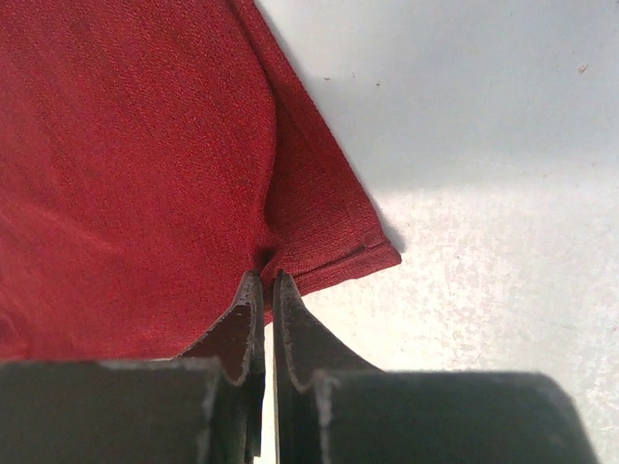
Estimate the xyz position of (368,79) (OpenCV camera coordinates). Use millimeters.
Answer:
(17, -46, 128)

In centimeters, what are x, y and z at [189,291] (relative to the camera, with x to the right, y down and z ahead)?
(-6.3, 3.1, 21.1)

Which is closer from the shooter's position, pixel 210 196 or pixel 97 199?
pixel 210 196

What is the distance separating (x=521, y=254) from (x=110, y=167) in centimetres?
17.4

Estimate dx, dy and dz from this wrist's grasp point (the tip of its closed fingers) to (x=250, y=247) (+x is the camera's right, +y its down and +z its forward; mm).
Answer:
(-11, -10, 29)

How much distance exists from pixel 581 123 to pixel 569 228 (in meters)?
0.032

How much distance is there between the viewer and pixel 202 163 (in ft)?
0.553

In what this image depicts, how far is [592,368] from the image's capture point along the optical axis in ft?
0.494

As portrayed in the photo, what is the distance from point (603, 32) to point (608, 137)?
1.02 inches

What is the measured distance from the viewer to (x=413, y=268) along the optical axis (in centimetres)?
15.8

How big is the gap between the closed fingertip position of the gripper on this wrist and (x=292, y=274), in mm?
32

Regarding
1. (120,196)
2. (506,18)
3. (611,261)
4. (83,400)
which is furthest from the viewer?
(120,196)

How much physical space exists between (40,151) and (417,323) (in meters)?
0.202

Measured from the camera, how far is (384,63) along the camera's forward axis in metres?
0.124

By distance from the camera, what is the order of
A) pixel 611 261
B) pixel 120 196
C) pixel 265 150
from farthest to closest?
pixel 120 196
pixel 265 150
pixel 611 261

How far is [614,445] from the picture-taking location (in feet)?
0.539

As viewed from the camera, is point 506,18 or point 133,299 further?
point 133,299

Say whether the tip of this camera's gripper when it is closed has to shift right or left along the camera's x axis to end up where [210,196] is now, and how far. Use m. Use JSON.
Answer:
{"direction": "left", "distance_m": 0.028}

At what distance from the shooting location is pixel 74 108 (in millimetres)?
180

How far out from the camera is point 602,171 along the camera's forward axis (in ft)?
0.385

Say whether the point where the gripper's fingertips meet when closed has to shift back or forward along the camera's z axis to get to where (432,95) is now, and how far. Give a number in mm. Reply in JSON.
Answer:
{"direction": "back", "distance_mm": 25}

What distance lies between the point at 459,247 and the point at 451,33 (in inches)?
2.67

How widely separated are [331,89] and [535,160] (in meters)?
0.063

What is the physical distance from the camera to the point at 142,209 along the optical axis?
195mm

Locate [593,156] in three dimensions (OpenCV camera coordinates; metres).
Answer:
(0.075, -0.020, 0.116)

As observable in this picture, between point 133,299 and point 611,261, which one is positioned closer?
point 611,261

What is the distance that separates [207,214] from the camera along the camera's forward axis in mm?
180
